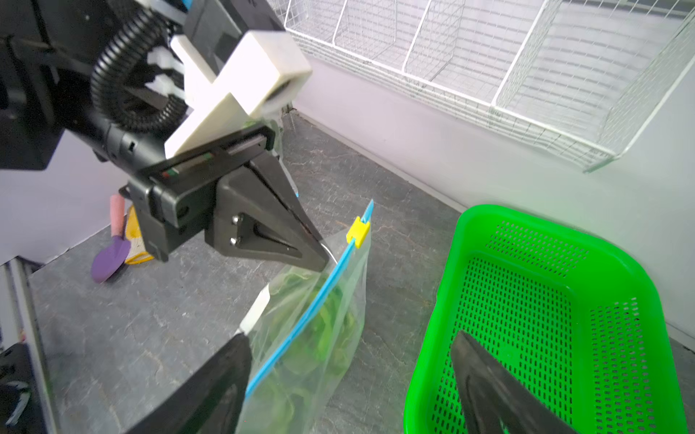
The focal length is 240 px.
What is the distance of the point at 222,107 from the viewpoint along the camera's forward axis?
0.120 m

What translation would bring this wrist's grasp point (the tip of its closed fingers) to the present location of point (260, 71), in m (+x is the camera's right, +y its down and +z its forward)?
(-0.036, -0.102, 0.000)

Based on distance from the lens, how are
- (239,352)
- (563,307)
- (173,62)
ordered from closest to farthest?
1. (239,352)
2. (173,62)
3. (563,307)

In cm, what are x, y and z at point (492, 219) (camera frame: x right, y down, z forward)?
(25.0, 1.4, 42.4)

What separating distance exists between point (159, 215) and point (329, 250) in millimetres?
100

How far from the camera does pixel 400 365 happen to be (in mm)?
380

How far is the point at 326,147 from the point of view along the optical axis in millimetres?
687

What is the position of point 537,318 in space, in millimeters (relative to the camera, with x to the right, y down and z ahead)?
(314, 167, 406)

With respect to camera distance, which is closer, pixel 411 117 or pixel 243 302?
pixel 243 302

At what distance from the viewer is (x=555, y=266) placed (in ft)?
1.373

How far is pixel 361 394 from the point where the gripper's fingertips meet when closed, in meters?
0.336

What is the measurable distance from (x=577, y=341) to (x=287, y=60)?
54.0cm

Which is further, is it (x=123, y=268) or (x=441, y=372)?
(x=123, y=268)

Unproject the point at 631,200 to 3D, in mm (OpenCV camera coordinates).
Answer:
(394, -13, 338)

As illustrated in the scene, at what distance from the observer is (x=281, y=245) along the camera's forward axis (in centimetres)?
17.0

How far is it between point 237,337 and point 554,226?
1.582 ft

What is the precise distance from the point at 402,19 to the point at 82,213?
758 mm

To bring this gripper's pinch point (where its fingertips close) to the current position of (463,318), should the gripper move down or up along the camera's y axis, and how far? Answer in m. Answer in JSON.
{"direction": "down", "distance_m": 0.118}

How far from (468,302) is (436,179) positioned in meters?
0.261

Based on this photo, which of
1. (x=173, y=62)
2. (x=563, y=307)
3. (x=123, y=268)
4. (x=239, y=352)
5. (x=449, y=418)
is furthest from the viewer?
(x=123, y=268)

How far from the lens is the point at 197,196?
0.133 m

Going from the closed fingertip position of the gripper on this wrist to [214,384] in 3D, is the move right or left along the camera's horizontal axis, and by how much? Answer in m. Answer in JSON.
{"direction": "left", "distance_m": 0.042}

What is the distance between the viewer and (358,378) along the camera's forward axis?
37.3cm

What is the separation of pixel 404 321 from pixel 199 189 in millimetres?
384

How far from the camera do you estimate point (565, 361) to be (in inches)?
14.53

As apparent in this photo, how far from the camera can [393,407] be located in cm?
35.1

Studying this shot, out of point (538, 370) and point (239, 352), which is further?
point (538, 370)
